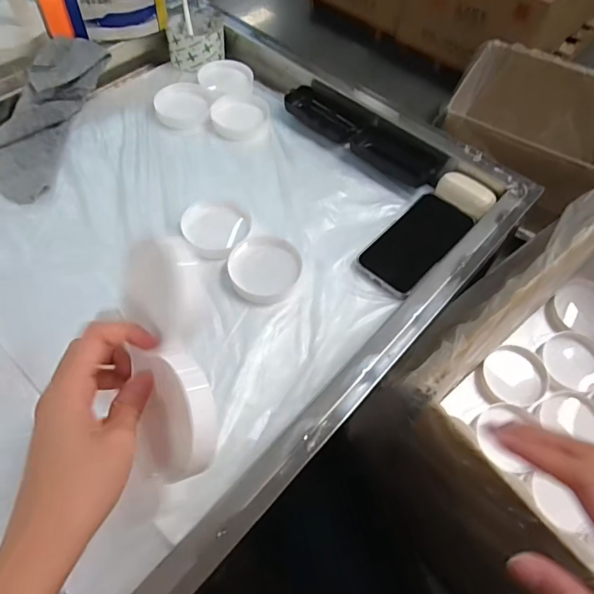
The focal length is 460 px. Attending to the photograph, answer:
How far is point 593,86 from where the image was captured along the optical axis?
151.5 centimetres

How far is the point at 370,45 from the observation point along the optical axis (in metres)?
2.149

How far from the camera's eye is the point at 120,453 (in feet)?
0.853

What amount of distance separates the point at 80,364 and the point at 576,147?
190.9 cm

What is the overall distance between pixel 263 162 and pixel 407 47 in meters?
1.733

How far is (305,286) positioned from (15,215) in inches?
13.26

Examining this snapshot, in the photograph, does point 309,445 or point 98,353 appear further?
point 309,445

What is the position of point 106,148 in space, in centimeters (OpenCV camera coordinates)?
(-24.3, -18.9, 58.8)

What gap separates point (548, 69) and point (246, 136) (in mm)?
1424

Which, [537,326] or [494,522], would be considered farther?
[537,326]

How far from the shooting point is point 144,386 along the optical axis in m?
0.303

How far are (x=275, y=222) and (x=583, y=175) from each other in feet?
3.258

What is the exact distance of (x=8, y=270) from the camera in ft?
1.593

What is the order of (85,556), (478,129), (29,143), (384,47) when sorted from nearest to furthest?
(85,556)
(29,143)
(478,129)
(384,47)

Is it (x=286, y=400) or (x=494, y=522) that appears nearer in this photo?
(x=494, y=522)

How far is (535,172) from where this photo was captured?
1.246 metres

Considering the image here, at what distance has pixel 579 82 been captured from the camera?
151.9 cm

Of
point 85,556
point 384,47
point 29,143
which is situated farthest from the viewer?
point 384,47

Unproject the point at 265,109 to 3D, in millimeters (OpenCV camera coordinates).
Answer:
(-44, -259, 639)

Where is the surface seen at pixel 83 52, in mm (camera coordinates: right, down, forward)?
(-282, -323, 610)

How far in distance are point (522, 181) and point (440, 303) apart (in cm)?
21.6

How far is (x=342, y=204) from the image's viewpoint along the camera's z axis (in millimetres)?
552

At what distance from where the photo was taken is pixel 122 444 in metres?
0.262
